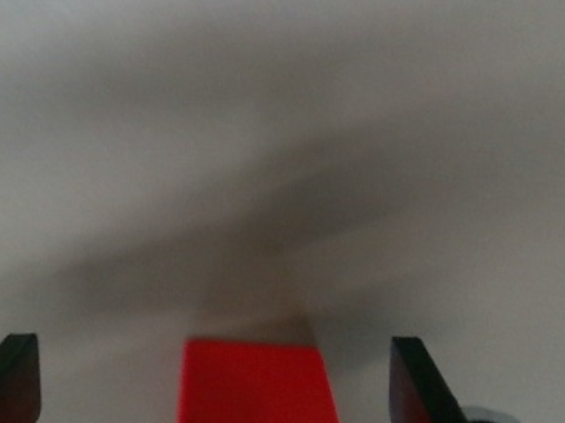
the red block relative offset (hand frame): Right: 1 cm, down: 2 cm, back: 0 cm
